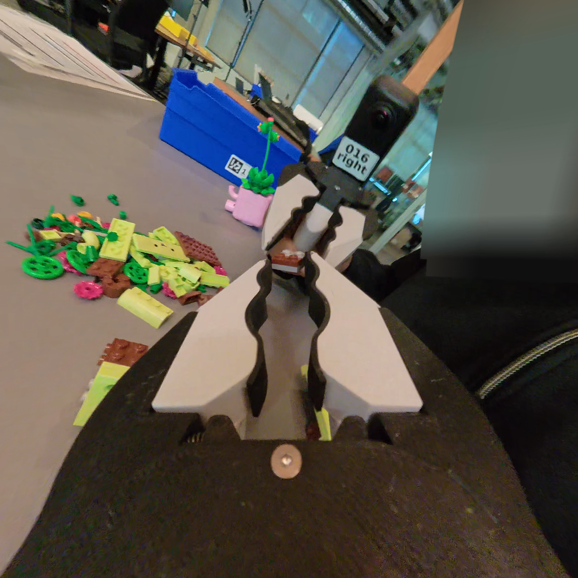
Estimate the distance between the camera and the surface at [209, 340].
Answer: Around 0.082m.
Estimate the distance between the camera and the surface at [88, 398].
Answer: Around 0.114m.
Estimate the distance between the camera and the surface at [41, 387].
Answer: Around 0.125m.
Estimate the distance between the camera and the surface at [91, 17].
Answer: Around 1.745m.
